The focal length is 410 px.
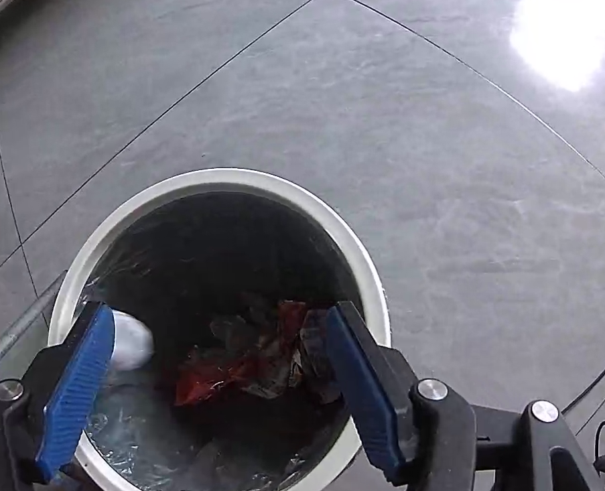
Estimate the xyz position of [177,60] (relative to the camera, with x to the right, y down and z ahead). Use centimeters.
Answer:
(-23.7, -36.4, 72.5)

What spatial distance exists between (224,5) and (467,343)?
770 millimetres

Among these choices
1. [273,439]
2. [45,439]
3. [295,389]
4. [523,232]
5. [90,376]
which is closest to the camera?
[45,439]

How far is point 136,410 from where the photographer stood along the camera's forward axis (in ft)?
1.013

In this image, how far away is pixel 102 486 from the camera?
220mm

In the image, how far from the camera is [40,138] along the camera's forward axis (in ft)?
2.478

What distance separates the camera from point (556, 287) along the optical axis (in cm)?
44.9

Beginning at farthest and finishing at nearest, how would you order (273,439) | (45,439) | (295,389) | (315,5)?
(315,5), (295,389), (273,439), (45,439)

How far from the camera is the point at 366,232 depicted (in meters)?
0.528

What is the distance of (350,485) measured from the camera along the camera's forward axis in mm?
425

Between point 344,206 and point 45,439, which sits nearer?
point 45,439

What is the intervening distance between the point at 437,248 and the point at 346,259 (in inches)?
11.45

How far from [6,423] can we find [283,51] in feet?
2.345

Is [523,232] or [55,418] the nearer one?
[55,418]

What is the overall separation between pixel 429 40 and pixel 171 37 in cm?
52.3

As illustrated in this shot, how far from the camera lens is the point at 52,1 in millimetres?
1001

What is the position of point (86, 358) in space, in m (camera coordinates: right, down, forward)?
(-0.051, 0.029, 0.088)

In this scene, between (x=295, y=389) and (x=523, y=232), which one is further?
(x=523, y=232)

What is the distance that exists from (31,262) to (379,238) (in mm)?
604

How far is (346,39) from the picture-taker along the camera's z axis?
64.7cm

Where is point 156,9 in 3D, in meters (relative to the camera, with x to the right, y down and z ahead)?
(-0.325, -0.555, 0.810)

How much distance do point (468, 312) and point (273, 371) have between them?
243mm

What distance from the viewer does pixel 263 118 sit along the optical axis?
62.5 cm
